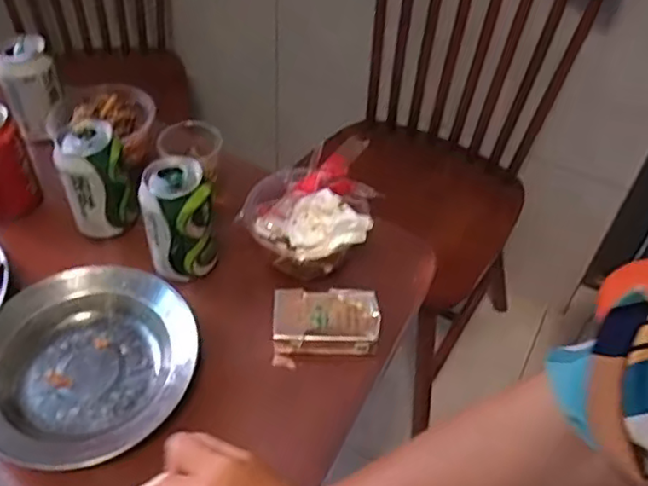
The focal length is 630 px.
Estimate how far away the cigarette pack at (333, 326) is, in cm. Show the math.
Edges: (272, 321), (380, 322)
True span ≈ 10.0 cm
Span in the image = √((380 - 272)² + (322 - 321)²) = 108 px
Distance = focal length · true span / span in the image = 630 · 10.0 / 108 = 58.3 cm
